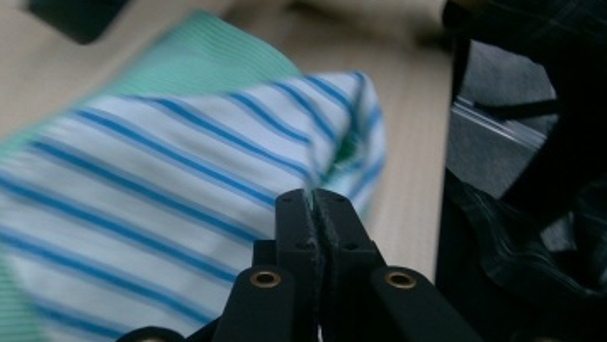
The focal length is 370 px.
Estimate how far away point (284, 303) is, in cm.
6.3
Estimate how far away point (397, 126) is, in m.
0.202
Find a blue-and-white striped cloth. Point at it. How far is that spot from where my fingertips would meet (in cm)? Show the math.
Where the fingertips would meet: at (308, 222), depth ≈ 11.4 cm
Blue-and-white striped cloth: at (128, 206), depth ≈ 12.8 cm
Forward = object depth - fingertip depth = 12.8 - 11.4 = 1.4 cm
Right of the fingertips ≈ -6.1 cm
Down from the fingertips ≈ -0.4 cm
Distance = sqrt(forward^2 + right^2 + down^2) = sqrt(1.4^2 + (-6.1)^2 + (-0.4)^2) = 6.3 cm
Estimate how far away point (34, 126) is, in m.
0.149
